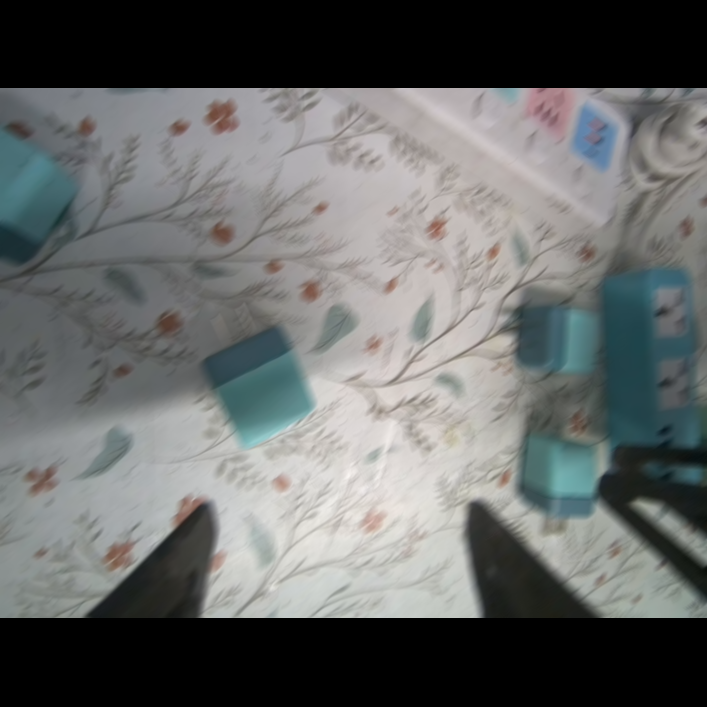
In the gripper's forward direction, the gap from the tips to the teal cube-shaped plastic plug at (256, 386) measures 62 millimeters.
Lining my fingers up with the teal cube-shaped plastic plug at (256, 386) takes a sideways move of 39 millimeters to the left.
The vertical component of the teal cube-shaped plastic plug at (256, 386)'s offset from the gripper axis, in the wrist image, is 5 millimeters up.
